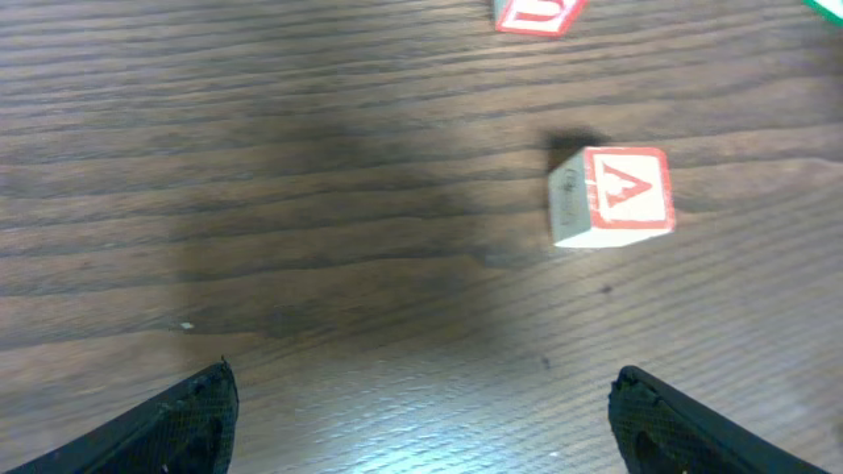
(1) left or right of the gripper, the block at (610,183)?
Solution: right
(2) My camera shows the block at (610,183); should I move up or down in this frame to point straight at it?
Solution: up
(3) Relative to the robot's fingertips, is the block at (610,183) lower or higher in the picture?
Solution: higher
